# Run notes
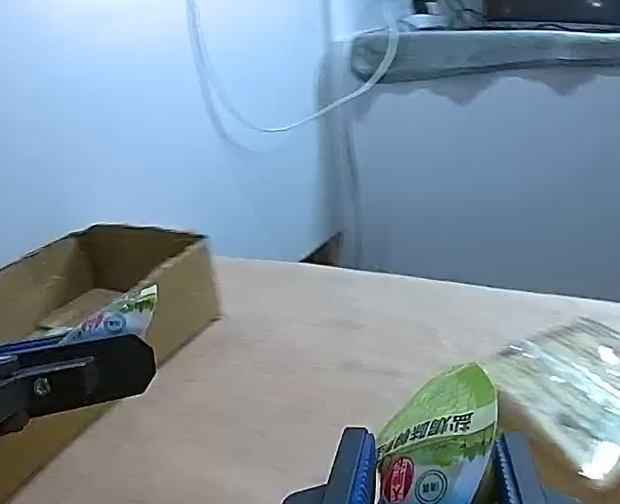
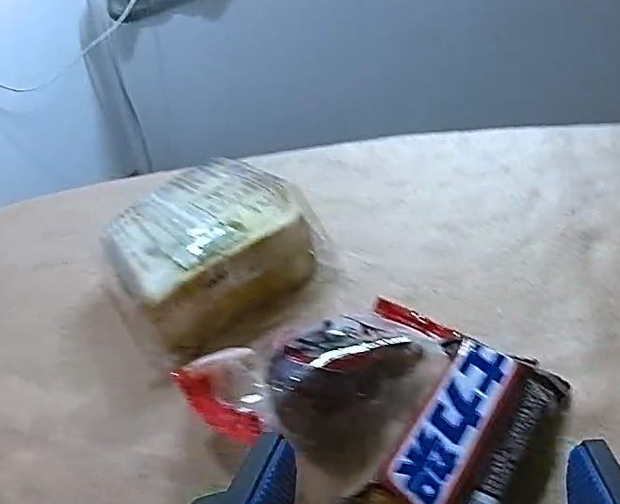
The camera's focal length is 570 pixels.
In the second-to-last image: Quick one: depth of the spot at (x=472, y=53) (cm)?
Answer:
Around 74.4cm
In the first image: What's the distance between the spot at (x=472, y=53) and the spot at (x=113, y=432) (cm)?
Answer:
Around 67.1cm
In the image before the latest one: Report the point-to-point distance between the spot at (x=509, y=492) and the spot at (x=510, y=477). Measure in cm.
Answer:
Around 0.5cm
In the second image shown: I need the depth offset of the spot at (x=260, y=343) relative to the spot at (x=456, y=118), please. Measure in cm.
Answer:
Around -53.6cm
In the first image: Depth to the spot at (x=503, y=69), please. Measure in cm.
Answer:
Around 73.2cm
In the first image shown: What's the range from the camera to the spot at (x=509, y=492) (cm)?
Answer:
Around 8.3cm
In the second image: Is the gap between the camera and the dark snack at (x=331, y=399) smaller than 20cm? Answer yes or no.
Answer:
Yes
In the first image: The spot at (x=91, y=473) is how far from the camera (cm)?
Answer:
Around 28.2cm
